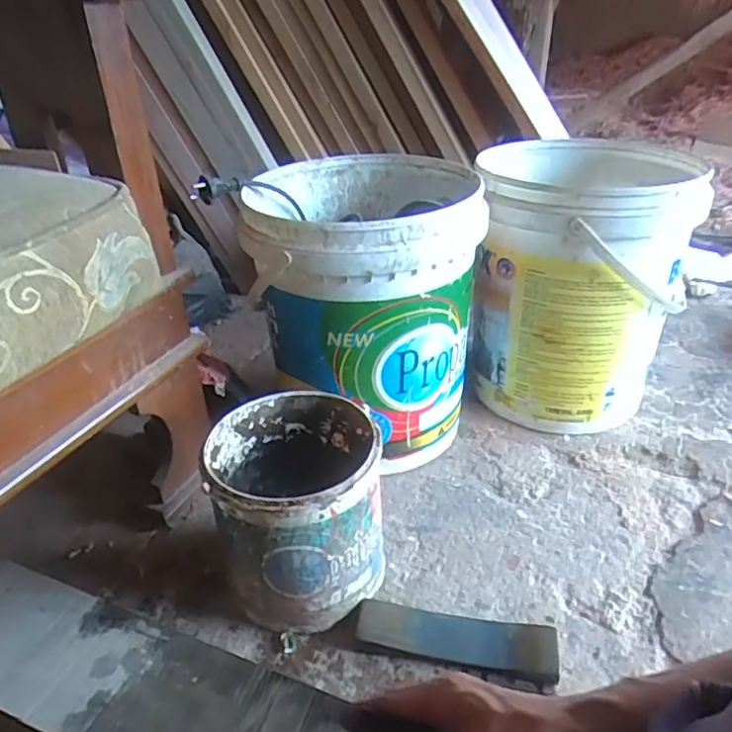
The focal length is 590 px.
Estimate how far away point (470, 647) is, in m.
0.592
